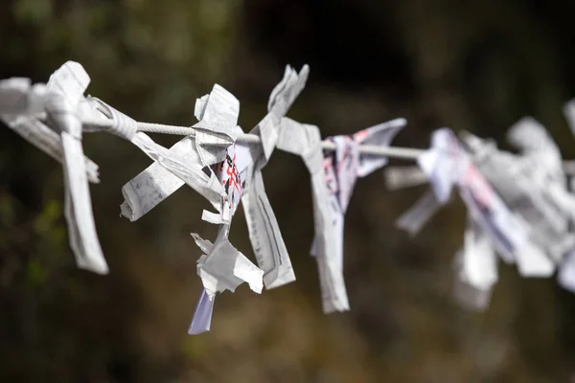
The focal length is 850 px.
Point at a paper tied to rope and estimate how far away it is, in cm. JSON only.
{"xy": [257, 190], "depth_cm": 43.1}
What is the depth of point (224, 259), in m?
0.386
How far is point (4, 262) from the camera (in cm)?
62.4
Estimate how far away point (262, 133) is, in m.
0.429
